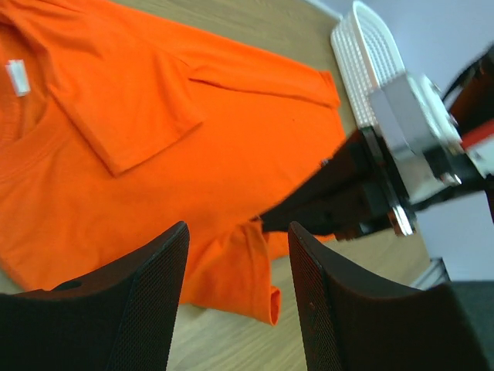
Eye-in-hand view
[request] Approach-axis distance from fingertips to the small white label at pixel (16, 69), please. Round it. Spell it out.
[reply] Fifteen centimetres.
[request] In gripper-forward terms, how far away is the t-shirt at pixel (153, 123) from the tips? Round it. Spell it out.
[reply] Nineteen centimetres.
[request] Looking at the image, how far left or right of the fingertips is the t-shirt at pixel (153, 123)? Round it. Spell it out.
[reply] Ten centimetres to the left.
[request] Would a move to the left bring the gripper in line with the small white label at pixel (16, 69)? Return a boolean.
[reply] True
